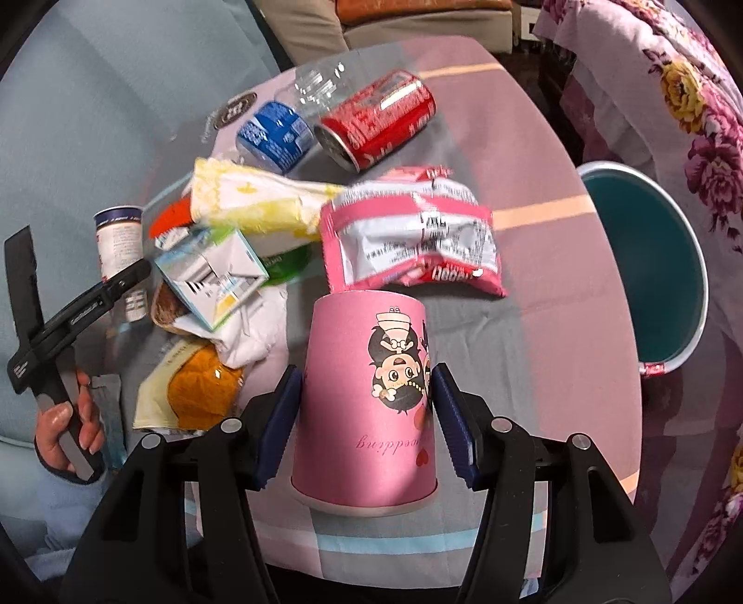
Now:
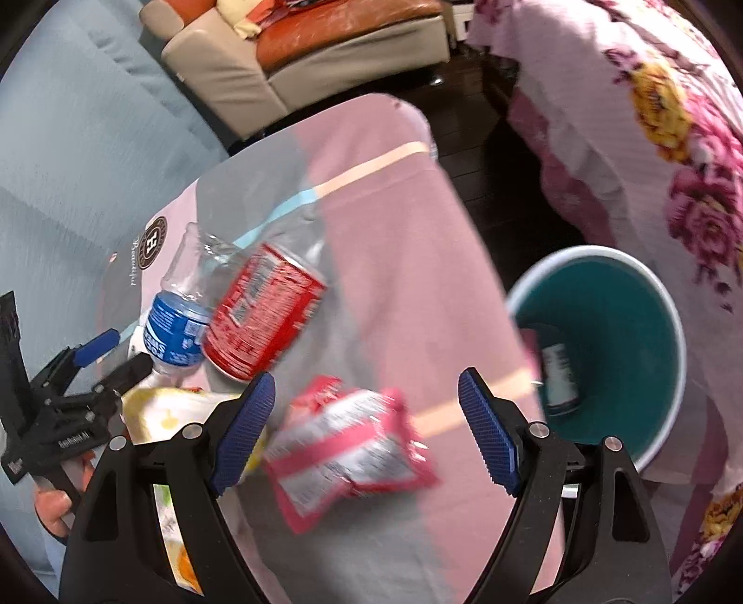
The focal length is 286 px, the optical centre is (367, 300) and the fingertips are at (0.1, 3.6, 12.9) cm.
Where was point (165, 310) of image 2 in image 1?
[276, 107]
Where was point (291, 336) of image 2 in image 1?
[403, 135]
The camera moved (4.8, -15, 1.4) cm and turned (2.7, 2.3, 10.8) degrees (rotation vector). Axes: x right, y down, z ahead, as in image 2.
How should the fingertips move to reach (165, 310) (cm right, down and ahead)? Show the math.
Match in image 1: (276, 107)
Lens distortion: too large to triangulate
Depth ~ 18.9 cm
Right of the camera ~ -16.3 cm
Down from the camera ~ 0.9 cm
Offset = (right, down, depth) - fingertips = (-16.3, 0.9, 18.9) - (0.1, 3.6, 12.9) = (-16.4, -2.7, 6.0) cm
Would closing now pinch that exact spot? no
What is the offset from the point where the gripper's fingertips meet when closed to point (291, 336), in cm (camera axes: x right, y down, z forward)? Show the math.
Match in image 1: (403, 135)
Lens distortion: too large to triangulate
Depth ~ 19.3 cm
Right of the camera ~ -5.3 cm
Down from the camera ~ 2.5 cm
Offset = (right, down, depth) - fingertips = (-5.3, 2.5, 19.3) - (0.1, 3.6, 12.9) = (-5.4, -1.1, 6.4) cm
Would closing now pinch that exact spot? no
